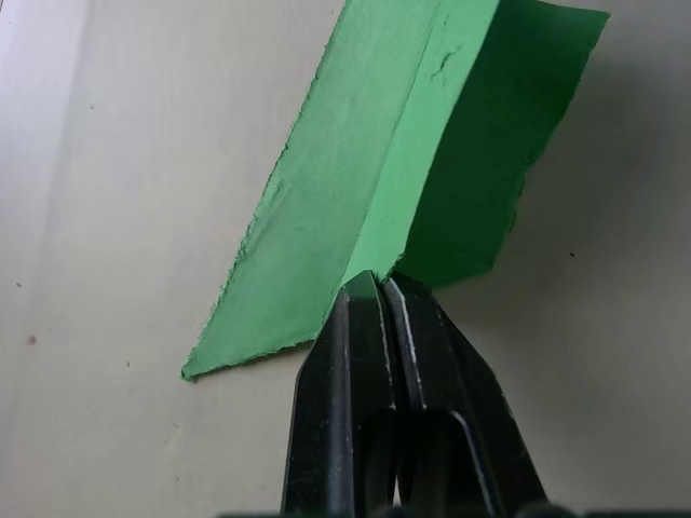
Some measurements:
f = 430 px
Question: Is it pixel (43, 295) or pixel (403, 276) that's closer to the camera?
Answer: pixel (403, 276)

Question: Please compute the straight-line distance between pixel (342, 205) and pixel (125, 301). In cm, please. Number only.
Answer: 8.7

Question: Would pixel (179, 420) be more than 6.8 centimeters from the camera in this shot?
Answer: yes

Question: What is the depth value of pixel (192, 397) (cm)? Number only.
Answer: 13.6

